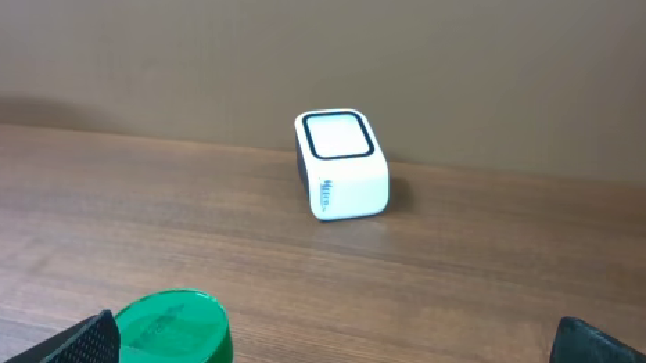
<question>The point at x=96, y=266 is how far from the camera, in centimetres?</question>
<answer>43 centimetres</answer>
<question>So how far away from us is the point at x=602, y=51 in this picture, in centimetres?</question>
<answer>51 centimetres</answer>
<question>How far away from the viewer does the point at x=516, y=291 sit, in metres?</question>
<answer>0.39 metres</answer>
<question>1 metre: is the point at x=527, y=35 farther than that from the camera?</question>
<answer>no</answer>
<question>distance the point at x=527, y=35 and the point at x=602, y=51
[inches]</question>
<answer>3 inches</answer>
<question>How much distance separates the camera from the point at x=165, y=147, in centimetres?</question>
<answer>70 centimetres</answer>
